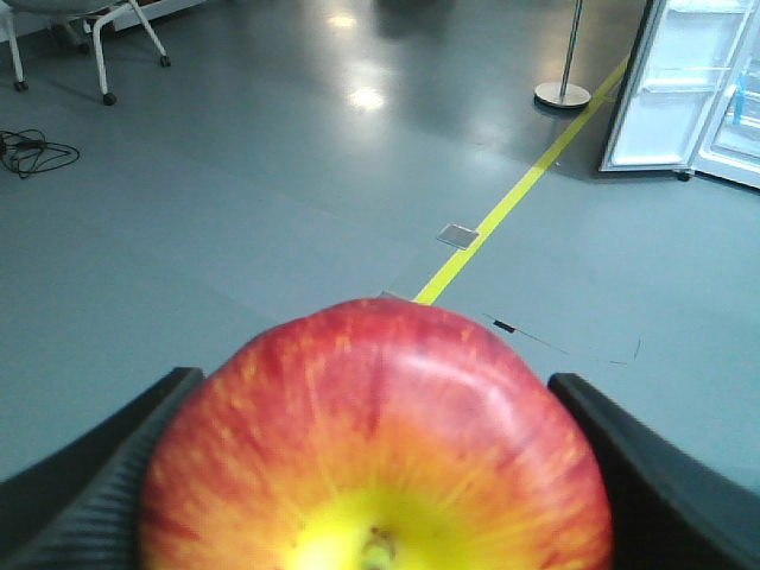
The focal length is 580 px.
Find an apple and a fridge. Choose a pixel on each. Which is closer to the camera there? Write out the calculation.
Apple: at (375, 434), depth: about 8.5 cm
Fridge: at (686, 112), depth: about 220.7 cm
Comparison: 8.5 < 220.7
Closer to the camera: apple
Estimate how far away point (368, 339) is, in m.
0.09
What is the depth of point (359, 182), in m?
2.33
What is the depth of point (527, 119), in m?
2.82
